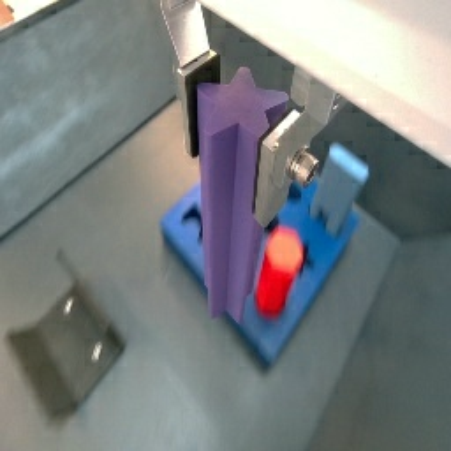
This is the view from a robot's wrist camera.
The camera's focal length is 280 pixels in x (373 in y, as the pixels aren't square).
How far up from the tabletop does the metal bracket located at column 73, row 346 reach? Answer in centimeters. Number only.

6.2

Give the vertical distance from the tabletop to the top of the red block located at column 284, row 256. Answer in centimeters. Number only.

15.2

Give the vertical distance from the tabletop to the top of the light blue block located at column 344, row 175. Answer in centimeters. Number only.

15.0

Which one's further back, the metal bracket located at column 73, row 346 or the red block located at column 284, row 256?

metal bracket

